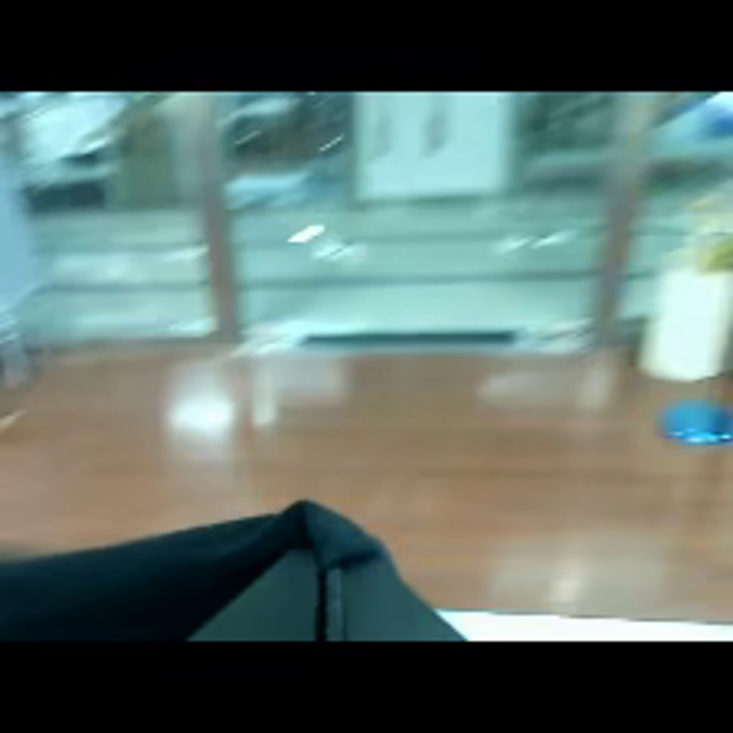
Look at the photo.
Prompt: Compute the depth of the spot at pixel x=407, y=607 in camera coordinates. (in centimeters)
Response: 15 cm

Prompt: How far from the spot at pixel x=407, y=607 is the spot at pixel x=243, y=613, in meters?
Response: 0.03 m

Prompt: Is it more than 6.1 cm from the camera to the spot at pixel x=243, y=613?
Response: yes

